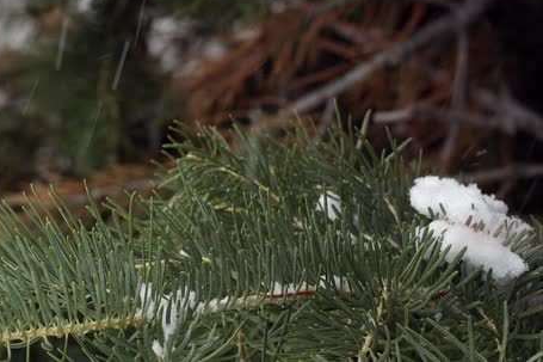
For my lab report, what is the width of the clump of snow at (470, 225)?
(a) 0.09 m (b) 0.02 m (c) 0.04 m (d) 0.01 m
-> c
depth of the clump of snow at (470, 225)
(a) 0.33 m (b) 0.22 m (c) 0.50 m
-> c
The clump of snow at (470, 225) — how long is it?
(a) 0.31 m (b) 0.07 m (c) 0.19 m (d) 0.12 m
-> b
